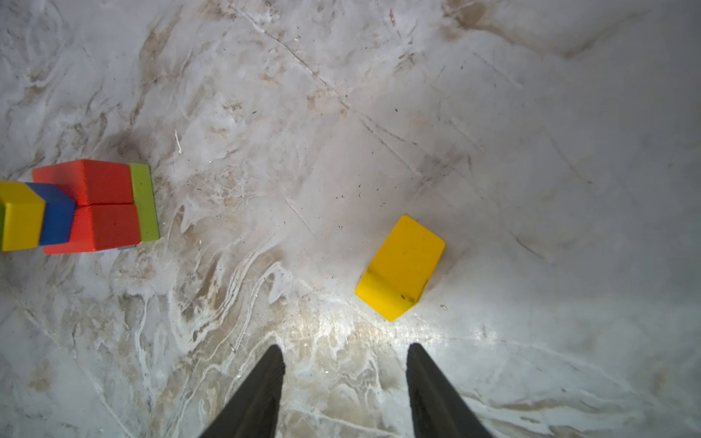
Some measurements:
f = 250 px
- planar end effector move to the lime-green wood block at 142,187: 0.16 m left, 0.02 m up
- planar end effector move to the yellow block at 402,265: 0.03 m right, 0.01 m up
